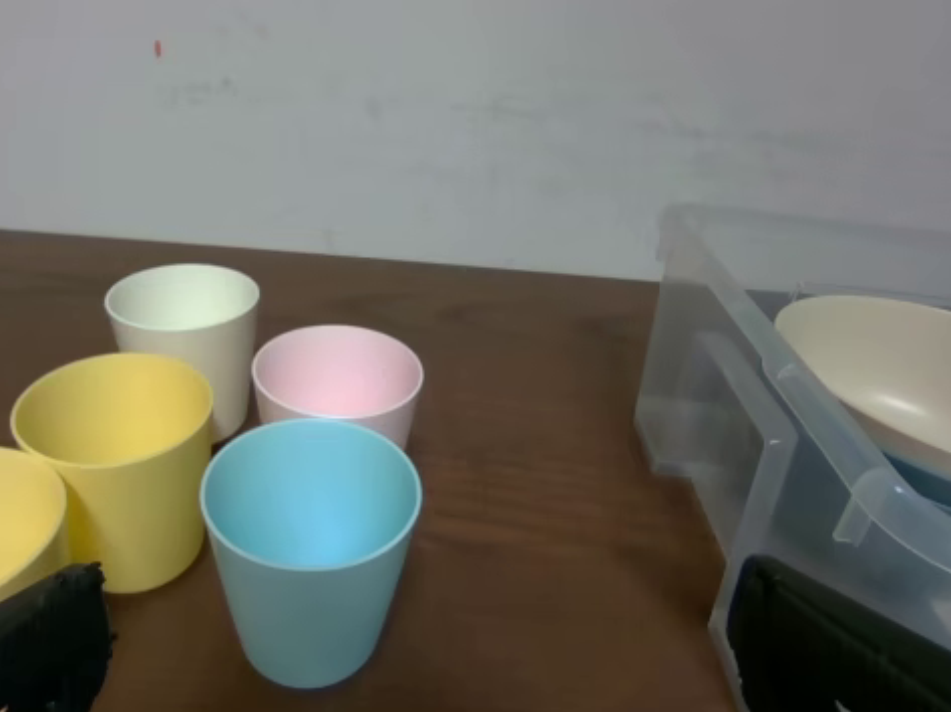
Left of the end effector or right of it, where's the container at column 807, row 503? right
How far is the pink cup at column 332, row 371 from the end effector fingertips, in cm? 24
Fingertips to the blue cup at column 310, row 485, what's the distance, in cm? 18
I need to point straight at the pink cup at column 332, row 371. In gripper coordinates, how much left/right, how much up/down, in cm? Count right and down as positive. [-4, 8]
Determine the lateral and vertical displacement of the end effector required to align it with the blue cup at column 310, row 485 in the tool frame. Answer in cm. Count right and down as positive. [-4, 9]
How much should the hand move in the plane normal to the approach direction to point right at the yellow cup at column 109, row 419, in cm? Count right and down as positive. [-14, 8]
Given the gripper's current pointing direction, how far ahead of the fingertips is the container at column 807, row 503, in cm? 11
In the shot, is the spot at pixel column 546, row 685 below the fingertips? yes
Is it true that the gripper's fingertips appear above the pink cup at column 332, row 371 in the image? no
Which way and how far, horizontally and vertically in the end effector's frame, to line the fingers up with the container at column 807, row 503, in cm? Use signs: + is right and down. [14, 7]
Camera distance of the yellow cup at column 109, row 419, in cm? 30
